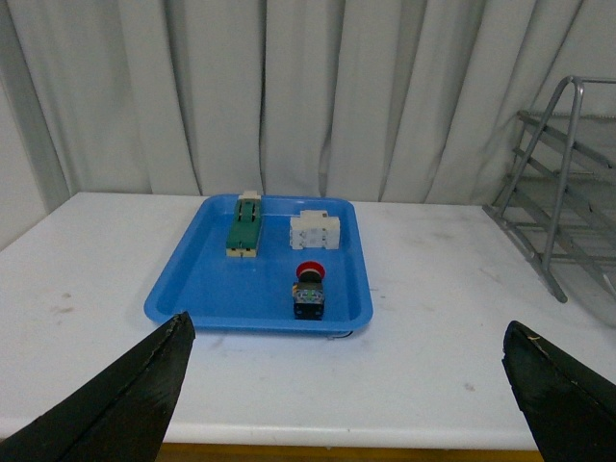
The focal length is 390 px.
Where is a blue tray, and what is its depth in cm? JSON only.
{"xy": [227, 293], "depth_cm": 50.5}
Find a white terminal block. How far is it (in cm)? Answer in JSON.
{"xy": [315, 228], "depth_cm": 58.1}
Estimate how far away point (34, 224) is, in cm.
64.1
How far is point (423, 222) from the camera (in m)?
0.684
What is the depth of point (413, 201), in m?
0.746
